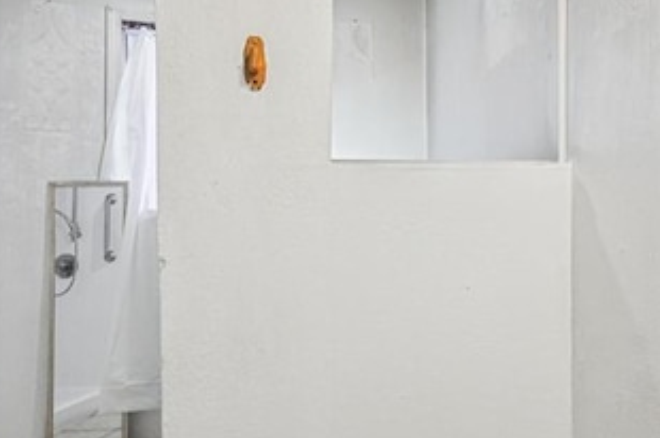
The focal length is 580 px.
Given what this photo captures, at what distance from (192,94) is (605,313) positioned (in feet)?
3.03

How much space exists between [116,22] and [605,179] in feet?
7.50

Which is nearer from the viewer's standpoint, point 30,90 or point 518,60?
point 518,60

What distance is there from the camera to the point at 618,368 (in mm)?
1071

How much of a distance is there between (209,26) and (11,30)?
73.2 inches

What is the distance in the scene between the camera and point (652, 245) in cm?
96

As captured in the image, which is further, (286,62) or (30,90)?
(30,90)

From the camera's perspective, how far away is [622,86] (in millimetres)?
1054

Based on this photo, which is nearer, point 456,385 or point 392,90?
point 456,385

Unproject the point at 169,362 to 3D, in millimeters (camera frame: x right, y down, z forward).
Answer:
(-296, 272, 1178)

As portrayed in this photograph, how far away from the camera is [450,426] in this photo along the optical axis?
1226 millimetres

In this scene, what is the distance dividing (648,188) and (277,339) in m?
0.76

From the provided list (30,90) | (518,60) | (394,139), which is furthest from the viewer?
(30,90)

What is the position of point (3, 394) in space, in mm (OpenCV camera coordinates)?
(-1324, 721, 2660)

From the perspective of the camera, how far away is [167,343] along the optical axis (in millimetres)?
1177

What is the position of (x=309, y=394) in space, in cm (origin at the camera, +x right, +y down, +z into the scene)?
(-3, 35, 120)

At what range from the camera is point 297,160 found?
3.87 ft

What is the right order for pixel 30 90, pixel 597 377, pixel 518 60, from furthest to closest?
pixel 30 90
pixel 518 60
pixel 597 377

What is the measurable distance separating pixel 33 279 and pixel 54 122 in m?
0.67

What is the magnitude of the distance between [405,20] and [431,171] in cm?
120

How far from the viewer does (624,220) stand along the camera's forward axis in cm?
104

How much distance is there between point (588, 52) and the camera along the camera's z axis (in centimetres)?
119

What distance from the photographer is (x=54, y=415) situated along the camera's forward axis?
8.66 ft
